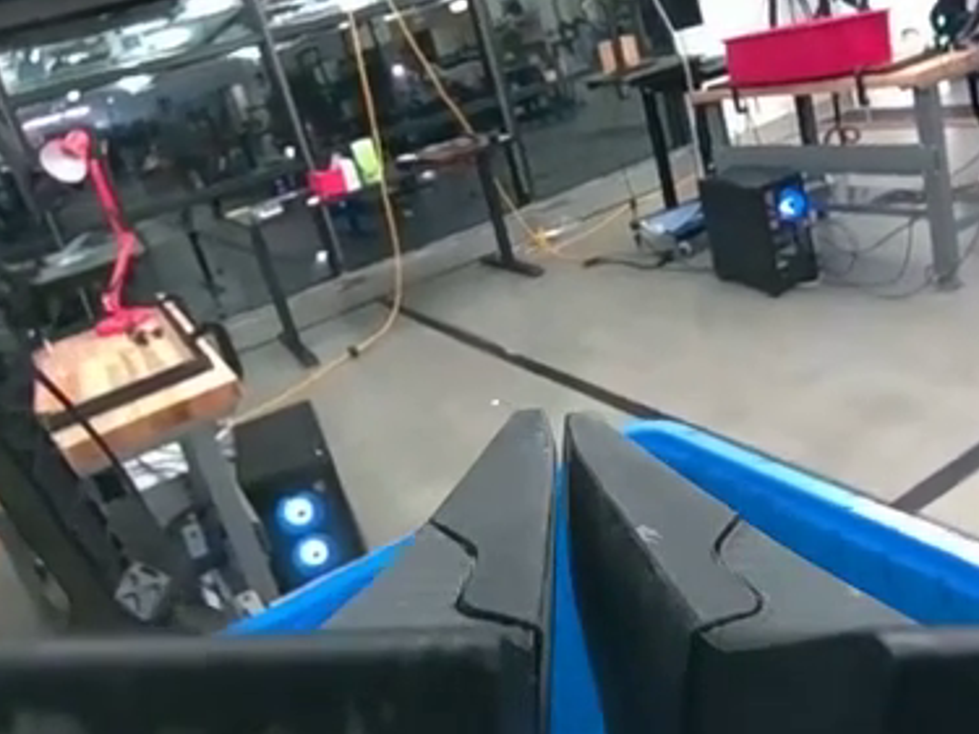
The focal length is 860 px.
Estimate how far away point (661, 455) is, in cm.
60.4
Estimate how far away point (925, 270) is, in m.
3.465
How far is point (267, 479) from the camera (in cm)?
202.8
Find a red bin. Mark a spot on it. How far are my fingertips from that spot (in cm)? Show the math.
Where the fingertips would meet: at (578, 444), depth ≈ 10.9 cm
Red bin: at (839, 45), depth ≈ 333.3 cm
Forward = object depth − fingertip depth = 333.3 − 10.9 = 322.4 cm
Right of the fingertips ≈ 133.9 cm
Down from the fingertips ≈ -101.3 cm
Total distance = √(forward² + right² + down²) = √(322.4² + 133.9² + (-101.3)²) = 363.5 cm
